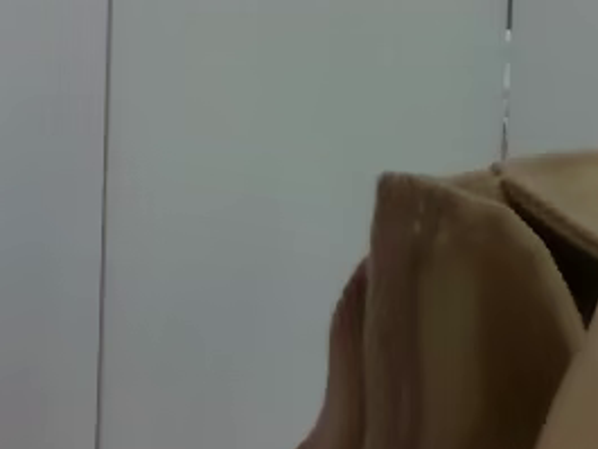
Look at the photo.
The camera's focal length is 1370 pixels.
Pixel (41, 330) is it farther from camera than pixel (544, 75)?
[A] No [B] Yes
[A]
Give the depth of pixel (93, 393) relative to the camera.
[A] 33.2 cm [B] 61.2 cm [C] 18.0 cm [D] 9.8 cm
[B]
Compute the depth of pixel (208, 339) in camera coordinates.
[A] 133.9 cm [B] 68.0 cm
[B]
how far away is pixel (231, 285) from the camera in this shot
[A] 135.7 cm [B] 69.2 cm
[B]
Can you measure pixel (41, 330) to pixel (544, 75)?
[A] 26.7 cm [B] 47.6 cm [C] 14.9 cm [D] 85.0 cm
[B]
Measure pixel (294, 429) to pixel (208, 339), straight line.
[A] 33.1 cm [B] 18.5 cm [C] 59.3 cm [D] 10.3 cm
[D]
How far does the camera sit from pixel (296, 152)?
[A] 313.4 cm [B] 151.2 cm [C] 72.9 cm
[C]
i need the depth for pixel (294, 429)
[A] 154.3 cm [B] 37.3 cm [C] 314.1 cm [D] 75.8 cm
[D]
